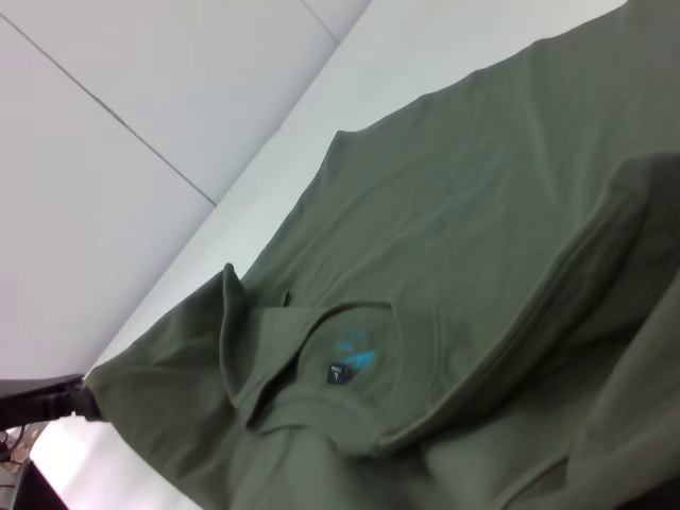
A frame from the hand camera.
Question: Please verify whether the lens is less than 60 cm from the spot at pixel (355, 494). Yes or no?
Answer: Yes

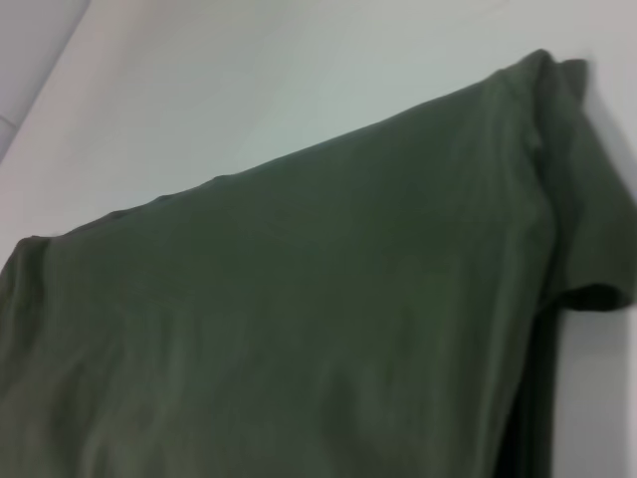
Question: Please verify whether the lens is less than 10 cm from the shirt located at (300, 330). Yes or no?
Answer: No

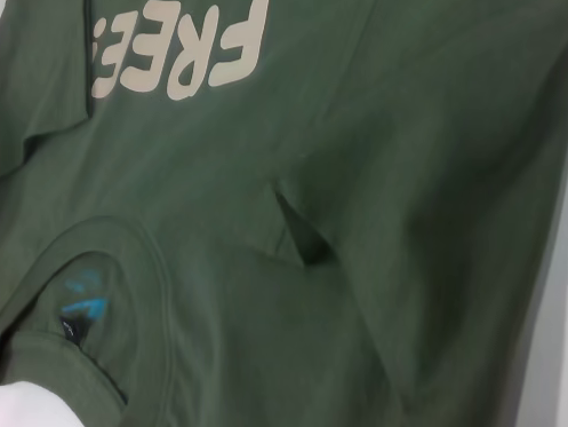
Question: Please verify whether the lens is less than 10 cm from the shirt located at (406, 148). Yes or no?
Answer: No

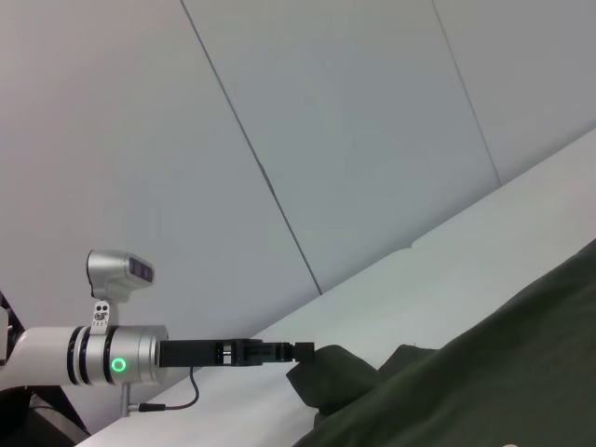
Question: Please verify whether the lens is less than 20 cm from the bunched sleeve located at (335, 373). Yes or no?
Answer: No

